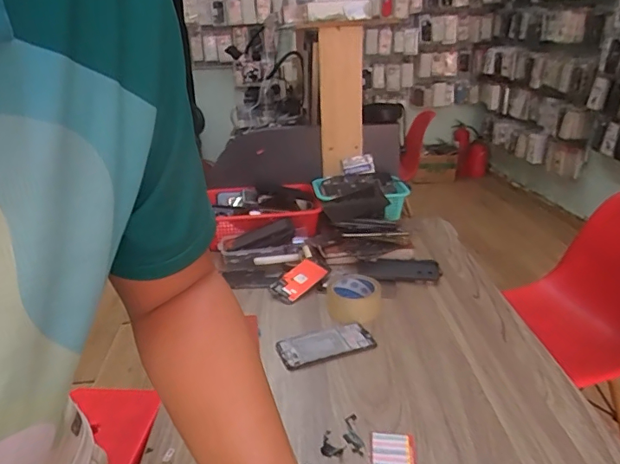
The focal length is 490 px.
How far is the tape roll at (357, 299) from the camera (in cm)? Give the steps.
Edges: (326, 299), (381, 299)
True size parallel to the image plane ≈ 10.2 cm
Apparent size = 381 − 326 = 55 px
Distance from the camera = focal length × true size ÷ apparent size = 490 × 10.2 ÷ 55 = 90.9 cm
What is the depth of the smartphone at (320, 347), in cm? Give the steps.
Edges: (279, 357), (369, 332)
True size parallel to the image plane ≈ 15.5 cm
Apparent size = √((369 − 279)² + (357 − 332)²) = 93 px
Distance from the camera = focal length × true size ÷ apparent size = 490 × 15.5 ÷ 93 = 81.7 cm
